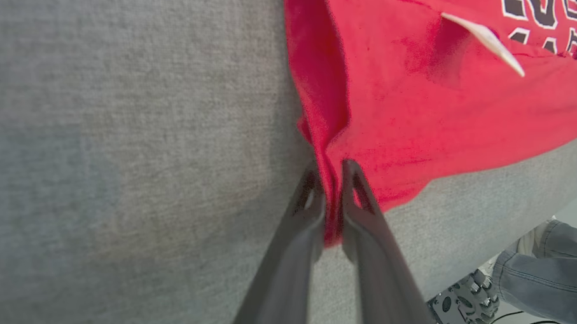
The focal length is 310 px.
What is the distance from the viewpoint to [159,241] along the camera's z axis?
0.309ft

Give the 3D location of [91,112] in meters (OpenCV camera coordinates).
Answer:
(-0.049, -0.012, 0.081)

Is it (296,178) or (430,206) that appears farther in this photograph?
(430,206)

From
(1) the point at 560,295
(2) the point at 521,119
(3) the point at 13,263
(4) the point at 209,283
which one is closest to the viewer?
(3) the point at 13,263

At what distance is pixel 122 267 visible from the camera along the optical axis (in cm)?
9.1

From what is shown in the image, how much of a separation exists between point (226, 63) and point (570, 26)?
268 mm

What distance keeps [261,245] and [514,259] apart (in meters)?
0.814

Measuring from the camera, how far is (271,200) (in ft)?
0.359

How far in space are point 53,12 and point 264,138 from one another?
6.2 centimetres

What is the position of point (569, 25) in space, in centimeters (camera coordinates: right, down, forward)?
(21.3, -10.5, 20.3)

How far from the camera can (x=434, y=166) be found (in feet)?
0.480

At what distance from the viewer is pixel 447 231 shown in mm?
170

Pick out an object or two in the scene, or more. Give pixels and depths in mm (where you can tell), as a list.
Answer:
- grey cloth-covered table (76, 157): 81 mm
- black cable (545, 322)

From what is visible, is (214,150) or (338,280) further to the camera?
(338,280)

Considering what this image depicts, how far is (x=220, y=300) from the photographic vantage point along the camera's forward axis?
108 millimetres

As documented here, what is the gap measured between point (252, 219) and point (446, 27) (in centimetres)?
11.9

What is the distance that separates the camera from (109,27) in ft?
0.264

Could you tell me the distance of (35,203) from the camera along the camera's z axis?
0.259 ft
